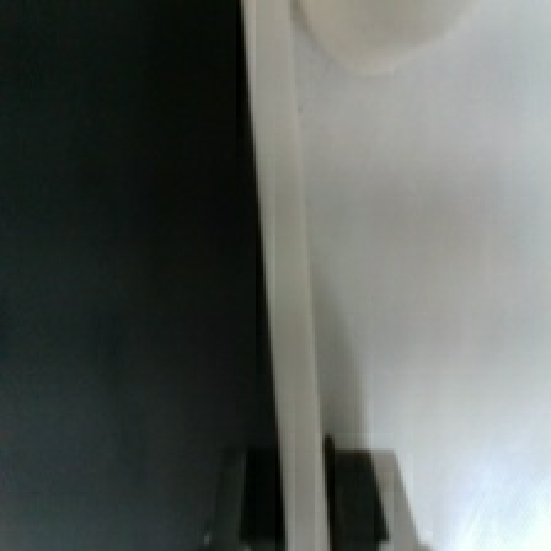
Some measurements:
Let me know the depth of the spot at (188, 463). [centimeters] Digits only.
10.7
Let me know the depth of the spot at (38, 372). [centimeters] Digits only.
10.5
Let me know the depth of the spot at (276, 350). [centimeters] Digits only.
10.5
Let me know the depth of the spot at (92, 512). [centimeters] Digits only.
10.8
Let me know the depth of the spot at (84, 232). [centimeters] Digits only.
10.3
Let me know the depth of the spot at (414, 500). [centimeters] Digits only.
10.6
